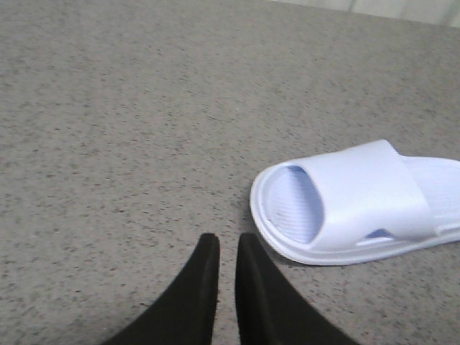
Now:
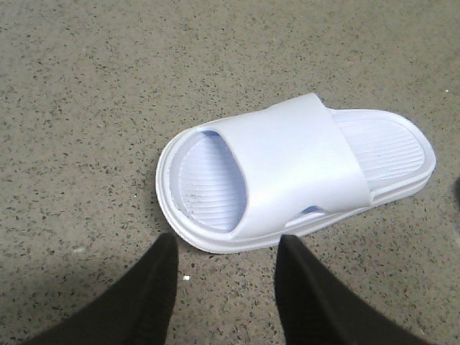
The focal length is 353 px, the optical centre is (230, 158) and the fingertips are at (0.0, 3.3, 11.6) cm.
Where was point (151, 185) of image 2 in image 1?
[244, 206]
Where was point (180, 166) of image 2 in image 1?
[269, 190]
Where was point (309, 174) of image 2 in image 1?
[378, 201]
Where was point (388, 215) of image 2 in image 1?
[457, 253]
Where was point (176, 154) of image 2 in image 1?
[267, 181]
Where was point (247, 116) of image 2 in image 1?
[326, 155]
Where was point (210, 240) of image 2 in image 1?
[292, 247]
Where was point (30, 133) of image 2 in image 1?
[161, 162]
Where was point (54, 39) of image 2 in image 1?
[180, 99]
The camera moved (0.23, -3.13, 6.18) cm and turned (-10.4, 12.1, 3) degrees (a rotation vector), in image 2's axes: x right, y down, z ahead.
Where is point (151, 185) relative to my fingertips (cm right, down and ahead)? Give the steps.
Same point in image 1: (244, 206)
Lens distortion: small
Without the rotation = (244, 206) rotated by (10.4, -12.1, -3) degrees = (170, 143)
Parallax in y = 143 − 185 = -42 px
Pixels from centre = 143 − 158 = -15 px
Depth = (focal length × move down − pixels from centre × move ahead) ÷ parallax = (353 × (-3.13) − (-15) × 6.18) ÷ (-42) = (-1104.89 − (-92.7)) ÷ (-42) = -1012.19 ÷ (-42) = 24.1 cm
Right of the camera = (x − centre x) × depth ÷ focal length = (151 − 230) × 24.1 ÷ 353 = -5.4 cm
Down from the camera = (y − centre y) × depth ÷ focal length = (185 − 158) × 24.1 ÷ 353 = 1.8 cm
From the fingertips = (right, down, depth) − fingertips = (-5.4, 1.8, 24.1) − (0.0, 3.3, 11.6) = (-5.4, -1.5, 12.5) cm
Between the fingers? no
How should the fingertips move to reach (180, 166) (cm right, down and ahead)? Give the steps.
Same point in image 1: (269, 190)
Lens distortion: small
Without the rotation = (269, 190) rotated by (10.4, -12.1, -3) degrees = (194, 125)
Parallax in y = 125 − 166 = -41 px
Pixels from centre = 125 − 158 = -33 px
Depth = (focal length × move down − pixels from centre × move ahead) ÷ parallax = (353 × (-3.13) − (-33) × 6.18) ÷ (-41) = (-1104.89 − (-203.94)) ÷ (-41) = -900.95 ÷ (-41) = 22.0 cm
Right of the camera = (x − centre x) × depth ÷ focal length = (180 − 230) × 22.0 ÷ 353 = -3.1 cm
Down from the camera = (y − centre y) × depth ÷ focal length = (166 − 158) × 22.0 ÷ 353 = 0.5 cm
From the fingertips = (right, down, depth) − fingertips = (-3.1, 0.5, 22.0) − (0.0, 3.3, 11.6) = (-3.1, -2.8, 10.4) cm
Between the fingers? no
